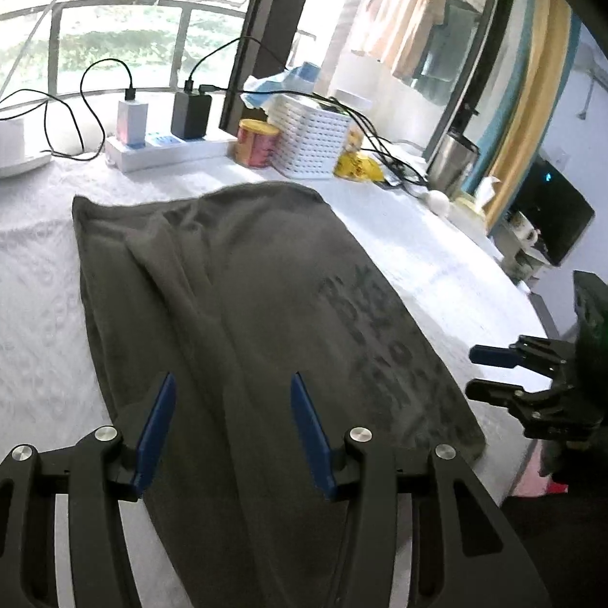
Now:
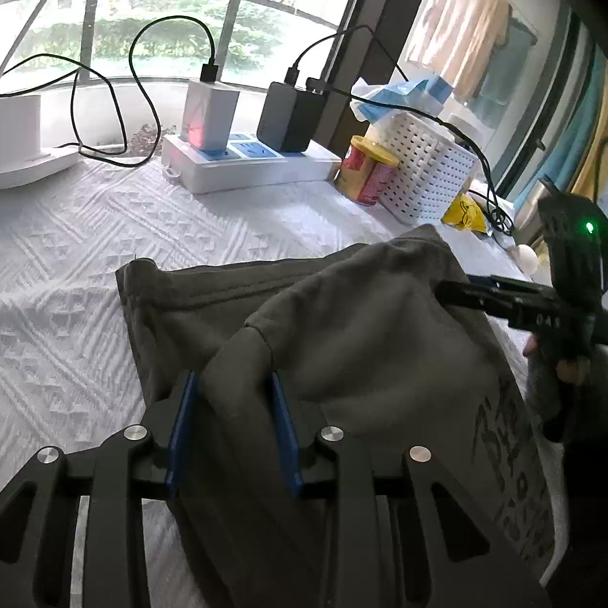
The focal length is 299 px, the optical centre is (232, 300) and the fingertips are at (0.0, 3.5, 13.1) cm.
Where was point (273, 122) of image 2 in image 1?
[177, 120]
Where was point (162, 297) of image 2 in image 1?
[91, 212]
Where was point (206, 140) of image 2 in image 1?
[129, 138]
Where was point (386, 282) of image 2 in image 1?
[245, 203]
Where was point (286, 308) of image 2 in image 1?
[161, 215]
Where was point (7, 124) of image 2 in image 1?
[3, 138]
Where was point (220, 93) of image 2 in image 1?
[135, 107]
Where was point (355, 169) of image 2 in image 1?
[242, 142]
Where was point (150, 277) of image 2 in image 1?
[85, 204]
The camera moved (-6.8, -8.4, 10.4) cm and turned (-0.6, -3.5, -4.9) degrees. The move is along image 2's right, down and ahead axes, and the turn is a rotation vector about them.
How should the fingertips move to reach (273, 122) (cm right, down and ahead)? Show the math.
Same point in image 1: (177, 120)
Lens distortion: too large to triangulate
Estimated depth ~ 23.7 cm
Right of the camera ~ 3.7 cm
Down from the camera ~ -16.3 cm
Offset = (right, down, depth) - fingertips = (3.7, -16.3, 23.7) - (0.0, 3.5, 13.1) = (3.7, -19.8, 10.6) cm
Between the fingers? no
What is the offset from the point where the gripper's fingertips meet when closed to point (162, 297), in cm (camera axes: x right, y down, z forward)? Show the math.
Same point in image 1: (91, 212)
Lens distortion: too large to triangulate
Estimated depth ~ 14.1 cm
Right of the camera = (x - centre x) * depth / focal length = (162 - 232) * 14.1 / 299 = -3.3 cm
Down from the camera = (y - centre y) * depth / focal length = (297 - 300) * 14.1 / 299 = -0.1 cm
Offset = (right, down, depth) - fingertips = (-3.3, -0.1, 14.1) - (0.0, 3.5, 13.1) = (-3.3, -3.6, 1.0) cm
Between the fingers? no
